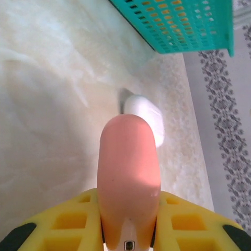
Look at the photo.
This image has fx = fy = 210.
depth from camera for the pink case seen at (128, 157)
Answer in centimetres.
6 centimetres.
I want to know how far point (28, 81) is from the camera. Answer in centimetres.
10 centimetres.
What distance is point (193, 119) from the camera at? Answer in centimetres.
51 centimetres.
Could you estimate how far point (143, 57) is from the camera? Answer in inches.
11 inches.
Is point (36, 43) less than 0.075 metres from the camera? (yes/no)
No.
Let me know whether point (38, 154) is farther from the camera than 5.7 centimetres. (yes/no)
Yes.
